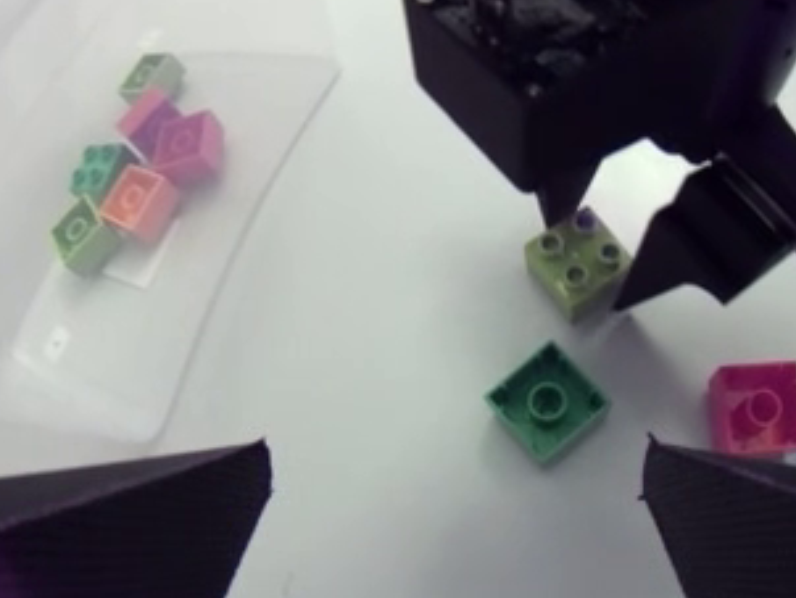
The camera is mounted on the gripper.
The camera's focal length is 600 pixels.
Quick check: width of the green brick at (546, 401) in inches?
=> Approximately 1.3 inches.
